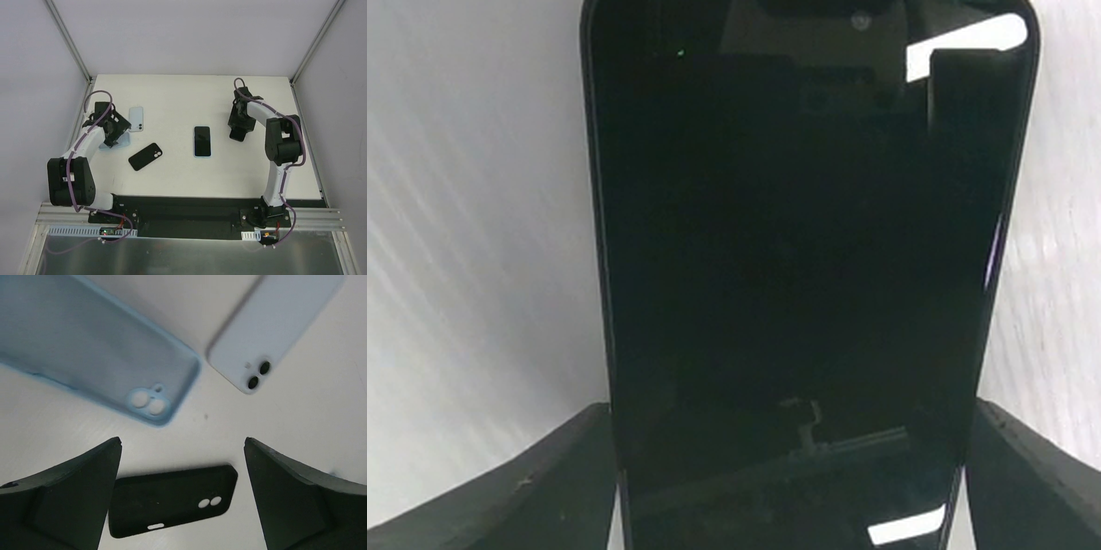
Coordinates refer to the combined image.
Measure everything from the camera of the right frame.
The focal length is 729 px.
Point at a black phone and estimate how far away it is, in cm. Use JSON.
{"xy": [806, 248], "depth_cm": 12.8}
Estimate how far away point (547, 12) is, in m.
0.114
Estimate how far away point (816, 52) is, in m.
0.114
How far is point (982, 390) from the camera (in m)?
0.154
